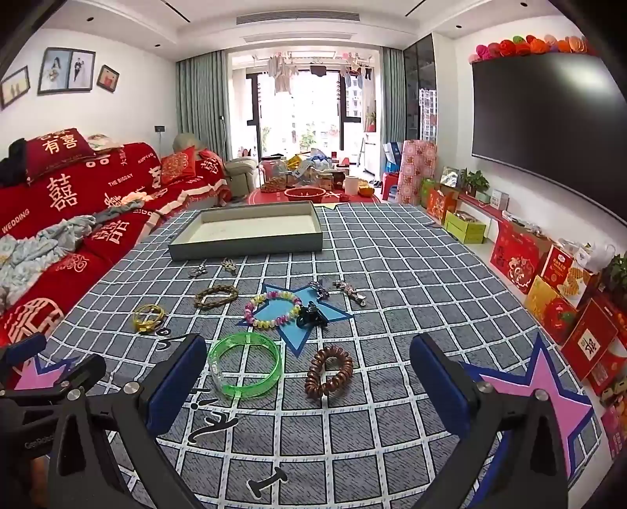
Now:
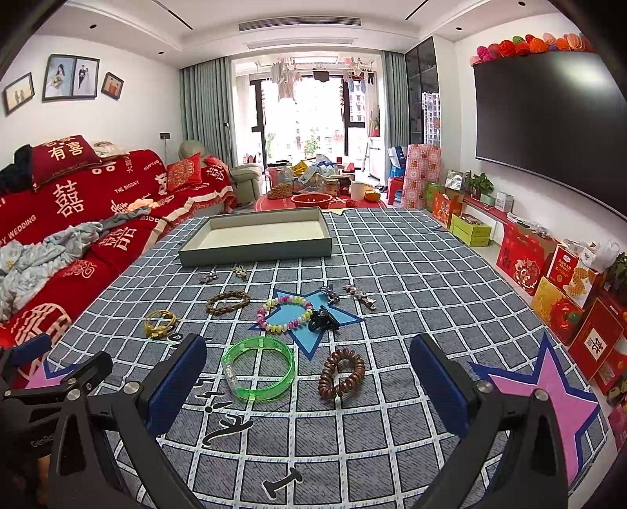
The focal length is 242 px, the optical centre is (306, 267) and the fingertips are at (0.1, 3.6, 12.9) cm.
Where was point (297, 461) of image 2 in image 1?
[282, 461]
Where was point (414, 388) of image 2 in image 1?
[403, 387]
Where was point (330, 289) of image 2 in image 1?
[319, 284]
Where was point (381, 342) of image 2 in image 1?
[370, 340]
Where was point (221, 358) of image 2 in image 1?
[208, 354]
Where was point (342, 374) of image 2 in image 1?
[330, 372]
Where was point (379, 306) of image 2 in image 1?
[369, 303]
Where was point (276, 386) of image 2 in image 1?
[262, 383]
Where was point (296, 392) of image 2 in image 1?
[282, 390]
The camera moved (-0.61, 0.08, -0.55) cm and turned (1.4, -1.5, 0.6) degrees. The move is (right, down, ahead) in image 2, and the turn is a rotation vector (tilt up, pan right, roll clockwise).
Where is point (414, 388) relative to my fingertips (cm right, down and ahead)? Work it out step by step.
In image 1: (403, 387)
Lens distortion: too large to triangulate
Depth by eye ≈ 19.3 cm
Right of the camera ≈ 10.3 cm
Down from the camera ≈ 11.5 cm
Offset = (right, down, depth) - fingertips = (10.3, 11.5, 19.3) - (0.1, 3.6, 12.9) = (10.2, 7.9, 6.4) cm
Between the fingers? no
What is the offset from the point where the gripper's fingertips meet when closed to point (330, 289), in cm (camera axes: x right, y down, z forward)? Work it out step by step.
In image 1: (319, 284)
Lens distortion: small
With the camera's turn undone = (319, 284) rotated by (-1.4, 1.5, -0.6) degrees = (326, 290)
Disparity in x = 326 - 330 = -4 px, too small to triangulate
Depth by eye ≈ 32.7 cm
Right of the camera = (x - centre x) × depth / focal length = (330 - 306) × 32.7 / 242 = 3.2 cm
Down from the camera = (y - centre y) × depth / focal length = (289 - 267) × 32.7 / 242 = 3.0 cm
Offset = (right, down, depth) - fingertips = (3.2, 3.0, 32.7) - (0.1, 3.6, 12.9) = (3.1, -0.6, 19.8) cm
Between the fingers? no
